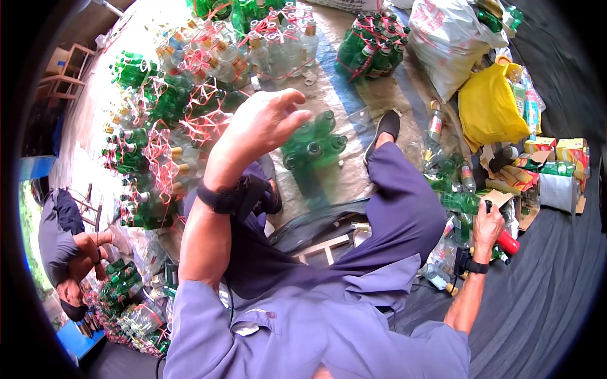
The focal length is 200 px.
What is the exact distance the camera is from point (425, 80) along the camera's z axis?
72.6 centimetres

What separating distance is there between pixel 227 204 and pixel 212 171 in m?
0.047

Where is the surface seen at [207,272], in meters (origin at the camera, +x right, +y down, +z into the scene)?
(-0.164, 0.125, 0.243)

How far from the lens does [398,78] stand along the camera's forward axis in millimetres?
719

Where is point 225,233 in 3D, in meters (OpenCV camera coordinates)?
(-0.133, 0.063, 0.255)

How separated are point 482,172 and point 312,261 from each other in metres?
1.002

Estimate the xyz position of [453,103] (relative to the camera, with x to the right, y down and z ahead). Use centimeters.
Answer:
(67.7, -42.8, 72.2)

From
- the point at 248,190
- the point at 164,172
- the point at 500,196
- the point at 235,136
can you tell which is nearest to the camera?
the point at 235,136

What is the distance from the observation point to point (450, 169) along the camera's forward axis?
660 mm

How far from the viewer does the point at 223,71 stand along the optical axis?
54.3 cm

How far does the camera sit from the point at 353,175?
772 millimetres

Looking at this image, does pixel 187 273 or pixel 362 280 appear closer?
pixel 187 273

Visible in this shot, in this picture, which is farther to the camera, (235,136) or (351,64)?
(351,64)

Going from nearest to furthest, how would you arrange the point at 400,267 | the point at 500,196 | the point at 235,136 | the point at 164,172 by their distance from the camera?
the point at 235,136 < the point at 400,267 < the point at 164,172 < the point at 500,196

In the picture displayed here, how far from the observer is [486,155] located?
2.511 feet

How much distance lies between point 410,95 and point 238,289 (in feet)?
3.089

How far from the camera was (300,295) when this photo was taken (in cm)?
37.4

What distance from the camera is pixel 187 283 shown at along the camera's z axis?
0.737ft

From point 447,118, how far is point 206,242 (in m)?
1.010

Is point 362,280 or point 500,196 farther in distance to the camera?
point 500,196

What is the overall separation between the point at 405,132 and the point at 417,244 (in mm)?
571

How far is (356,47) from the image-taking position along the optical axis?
536mm

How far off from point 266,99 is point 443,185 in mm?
795
